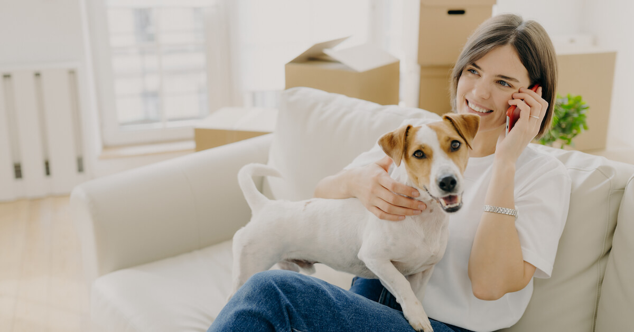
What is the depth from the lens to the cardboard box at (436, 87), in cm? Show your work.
Edge pixels: (438, 65), (439, 115)
Real span across the line of sight: about 23.9 cm
Span in pixels = sqrt((439 - 438)^2 + (115 - 65)^2) = 50 px
Focal length: about 500 px
Distance = focal length * real span / span in pixels = 500 * 23.9 / 50 = 239.0 cm
